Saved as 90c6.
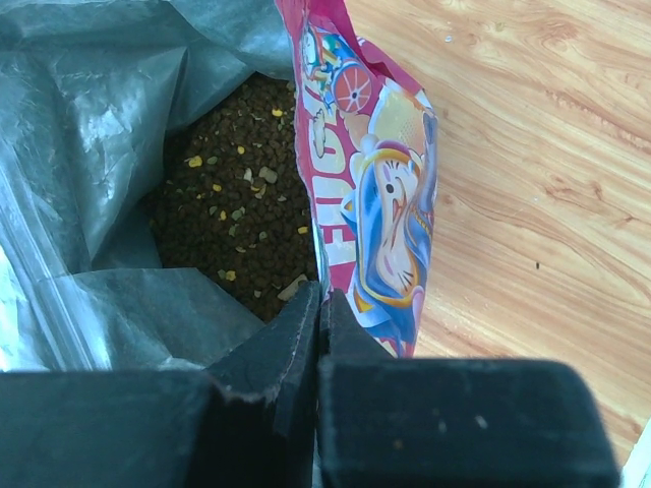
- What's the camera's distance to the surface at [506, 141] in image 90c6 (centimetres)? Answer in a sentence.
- From the look of it, the surface at [506, 141] in image 90c6 is 41 cm from the camera.
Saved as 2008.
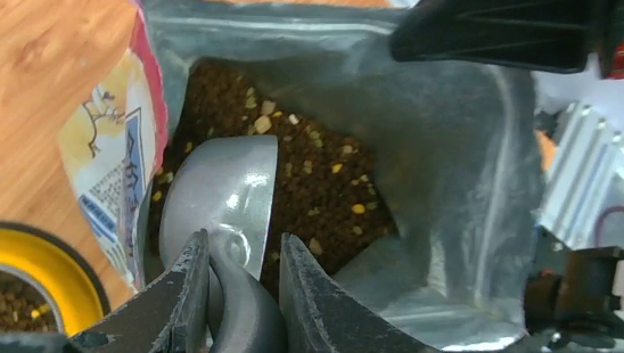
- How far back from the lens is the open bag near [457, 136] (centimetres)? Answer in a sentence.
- Seen from the camera, the open bag near [457, 136] lies at a depth of 28 cm.
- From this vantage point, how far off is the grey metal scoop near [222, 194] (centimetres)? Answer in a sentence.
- The grey metal scoop near [222, 194] has a depth from the camera of 18 cm.
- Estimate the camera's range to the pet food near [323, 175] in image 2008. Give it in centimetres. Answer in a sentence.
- The z-distance from the camera to the pet food near [323, 175] in image 2008 is 40 cm.
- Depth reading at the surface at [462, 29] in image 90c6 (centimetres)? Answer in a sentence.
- Relative to the camera, the surface at [462, 29] in image 90c6 sits at a depth of 42 cm.
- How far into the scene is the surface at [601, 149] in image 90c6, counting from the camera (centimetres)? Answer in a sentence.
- The z-distance from the camera to the surface at [601, 149] in image 90c6 is 40 cm.
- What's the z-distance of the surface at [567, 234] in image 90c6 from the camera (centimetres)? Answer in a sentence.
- The photo places the surface at [567, 234] in image 90c6 at a depth of 41 cm.
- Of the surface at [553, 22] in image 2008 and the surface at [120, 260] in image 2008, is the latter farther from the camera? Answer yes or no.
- yes
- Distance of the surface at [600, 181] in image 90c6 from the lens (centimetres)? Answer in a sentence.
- From the look of it, the surface at [600, 181] in image 90c6 is 40 cm from the camera.
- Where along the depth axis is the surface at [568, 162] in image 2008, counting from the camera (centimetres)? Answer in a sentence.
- The depth of the surface at [568, 162] in image 2008 is 70 cm.
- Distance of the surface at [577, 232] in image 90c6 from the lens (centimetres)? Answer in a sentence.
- In camera coordinates, the surface at [577, 232] in image 90c6 has a depth of 41 cm.
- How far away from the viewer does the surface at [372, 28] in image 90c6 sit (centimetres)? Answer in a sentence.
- The surface at [372, 28] in image 90c6 lies at roughly 43 cm from the camera.
